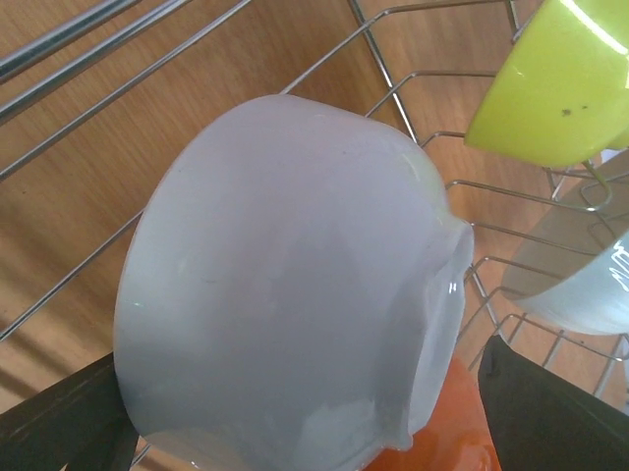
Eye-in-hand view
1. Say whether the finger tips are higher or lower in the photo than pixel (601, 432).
higher
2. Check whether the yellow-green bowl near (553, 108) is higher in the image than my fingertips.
yes
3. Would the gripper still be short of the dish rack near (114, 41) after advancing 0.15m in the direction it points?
no
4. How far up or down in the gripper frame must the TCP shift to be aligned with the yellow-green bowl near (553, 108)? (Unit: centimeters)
5.2cm up
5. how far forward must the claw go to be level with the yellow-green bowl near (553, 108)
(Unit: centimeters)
~7.5cm
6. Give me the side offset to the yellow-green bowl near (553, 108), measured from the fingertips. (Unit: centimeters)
8.7cm right
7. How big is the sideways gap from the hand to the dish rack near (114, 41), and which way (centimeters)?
6.6cm left
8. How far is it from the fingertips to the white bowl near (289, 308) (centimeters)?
~3.4cm
